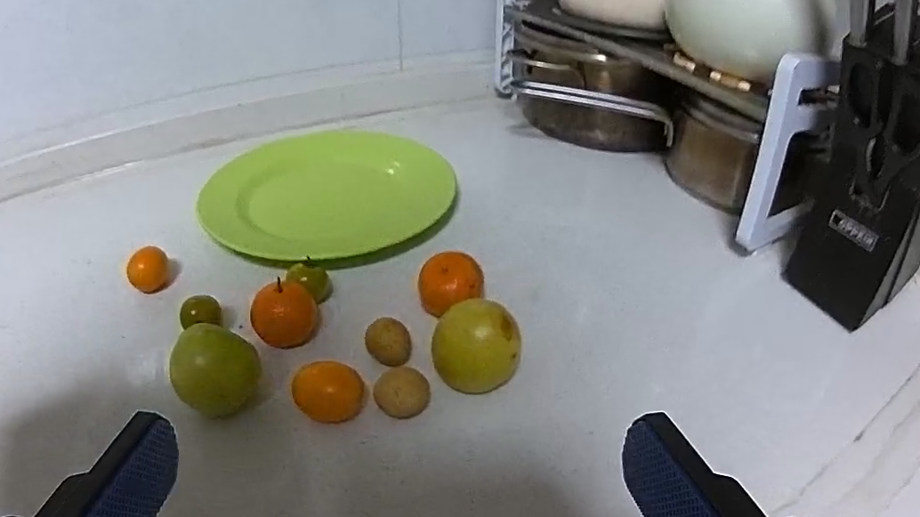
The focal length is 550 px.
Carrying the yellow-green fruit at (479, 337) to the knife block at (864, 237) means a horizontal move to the right in the frame.
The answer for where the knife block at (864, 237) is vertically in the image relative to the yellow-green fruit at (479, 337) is up.
